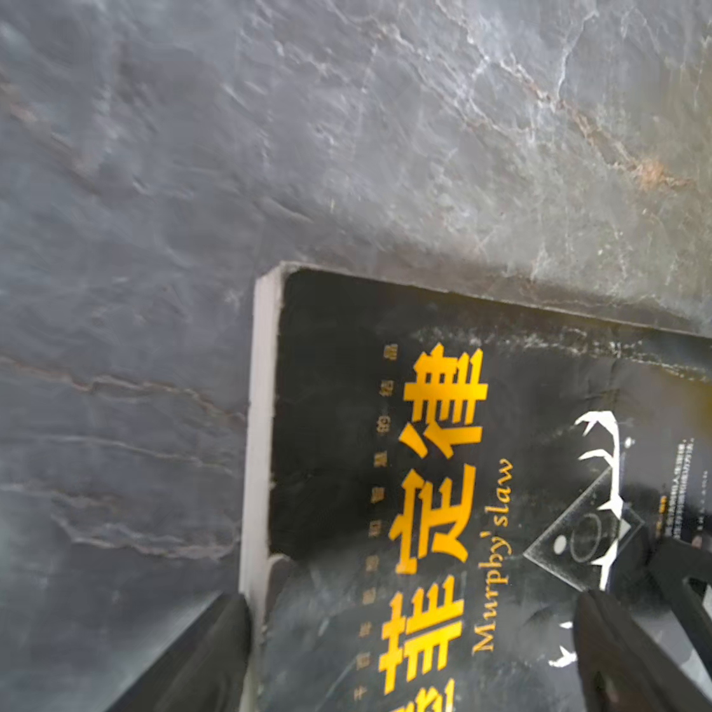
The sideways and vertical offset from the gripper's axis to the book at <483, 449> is 0.9 inches to the right and 0.6 inches up.
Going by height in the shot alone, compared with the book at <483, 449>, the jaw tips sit lower.
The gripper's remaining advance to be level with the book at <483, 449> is 1.5 inches.
